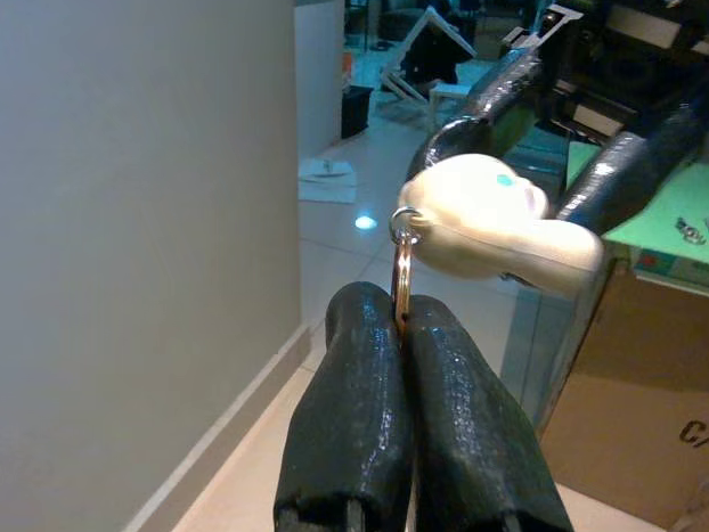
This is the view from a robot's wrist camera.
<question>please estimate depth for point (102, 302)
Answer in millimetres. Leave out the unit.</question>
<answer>548</answer>
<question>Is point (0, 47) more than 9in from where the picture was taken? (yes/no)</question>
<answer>yes</answer>
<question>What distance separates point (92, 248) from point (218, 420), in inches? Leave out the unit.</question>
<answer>19.0</answer>
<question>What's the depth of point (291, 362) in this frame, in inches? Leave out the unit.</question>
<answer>42.4</answer>
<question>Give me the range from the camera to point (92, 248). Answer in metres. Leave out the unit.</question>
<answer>0.516</answer>
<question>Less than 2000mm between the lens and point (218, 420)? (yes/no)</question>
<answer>yes</answer>
